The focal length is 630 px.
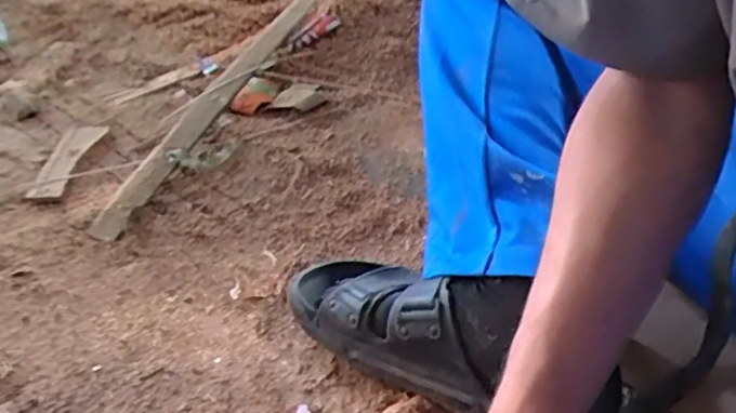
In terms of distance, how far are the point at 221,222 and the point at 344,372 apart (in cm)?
22.8

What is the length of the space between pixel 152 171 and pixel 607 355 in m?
0.529

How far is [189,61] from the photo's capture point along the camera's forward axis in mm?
876

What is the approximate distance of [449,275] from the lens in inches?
18.38

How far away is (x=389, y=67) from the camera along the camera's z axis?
830mm

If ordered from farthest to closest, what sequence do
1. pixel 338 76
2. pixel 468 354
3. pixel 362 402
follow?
1. pixel 338 76
2. pixel 362 402
3. pixel 468 354

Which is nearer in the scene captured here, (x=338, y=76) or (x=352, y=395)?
(x=352, y=395)

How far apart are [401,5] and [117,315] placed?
581mm

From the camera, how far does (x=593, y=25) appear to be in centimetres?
32.6

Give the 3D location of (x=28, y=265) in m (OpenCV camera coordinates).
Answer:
(-0.322, 0.056, 0.594)

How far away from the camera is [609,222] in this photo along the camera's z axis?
1.044 ft

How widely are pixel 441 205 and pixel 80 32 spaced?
707 millimetres

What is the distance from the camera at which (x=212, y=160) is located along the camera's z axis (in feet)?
2.323

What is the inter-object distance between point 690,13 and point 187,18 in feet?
2.580

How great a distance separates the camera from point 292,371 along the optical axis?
51.1 cm

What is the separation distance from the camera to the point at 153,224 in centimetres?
64.2

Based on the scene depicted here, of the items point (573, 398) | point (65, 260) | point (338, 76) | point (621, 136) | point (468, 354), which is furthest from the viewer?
point (338, 76)

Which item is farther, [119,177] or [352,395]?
[119,177]

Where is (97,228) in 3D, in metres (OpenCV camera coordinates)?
(-0.273, 0.022, 0.633)

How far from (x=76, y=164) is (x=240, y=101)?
0.205m

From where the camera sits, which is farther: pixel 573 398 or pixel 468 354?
pixel 468 354

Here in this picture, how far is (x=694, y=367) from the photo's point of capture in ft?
1.487

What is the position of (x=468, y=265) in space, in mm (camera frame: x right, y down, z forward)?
(73, 43, 459)
